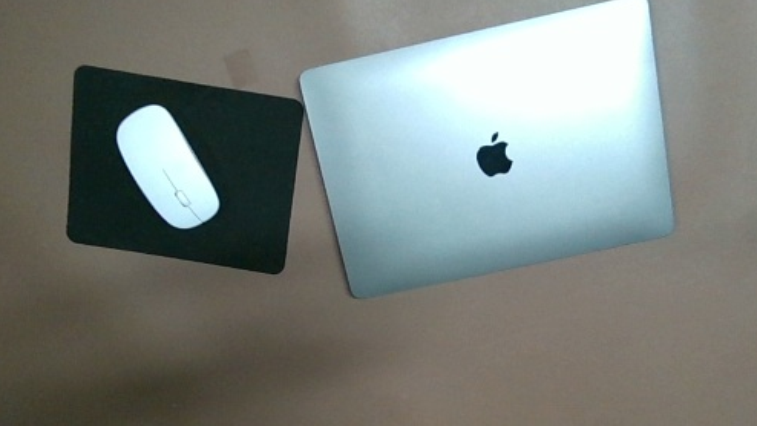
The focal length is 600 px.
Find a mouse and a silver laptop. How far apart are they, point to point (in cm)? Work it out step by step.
Mouse: at (164, 166), depth ≈ 51.7 cm
Silver laptop: at (488, 150), depth ≈ 52.5 cm
Offset across the image ≈ 28.4 cm
Depth offset = 52.5 − 51.7 = 0.8 cm
Straight-line distance = √(offset across the image² + depth offset²) = √(28.4² + 0.8²) = 28.4 cm
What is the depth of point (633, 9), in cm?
49.8
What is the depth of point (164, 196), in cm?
52.4
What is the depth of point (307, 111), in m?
0.518
